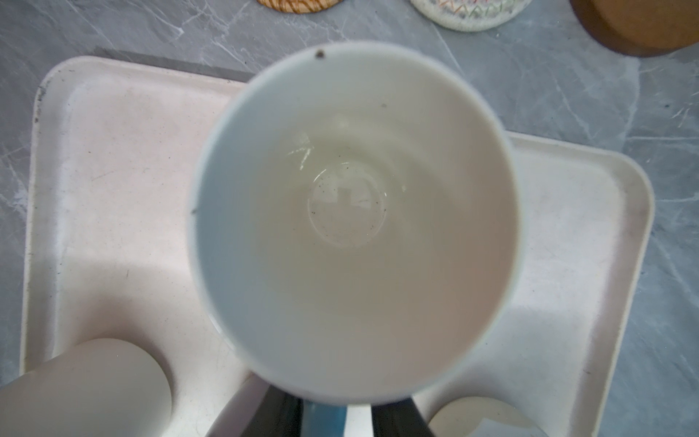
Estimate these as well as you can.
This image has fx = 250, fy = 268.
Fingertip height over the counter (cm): 8
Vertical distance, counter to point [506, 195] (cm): 11
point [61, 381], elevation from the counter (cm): 4
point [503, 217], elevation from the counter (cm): 10
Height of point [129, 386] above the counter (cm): 3
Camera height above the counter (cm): 17
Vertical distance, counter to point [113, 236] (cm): 0
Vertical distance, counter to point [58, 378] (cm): 4
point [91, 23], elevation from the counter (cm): 0
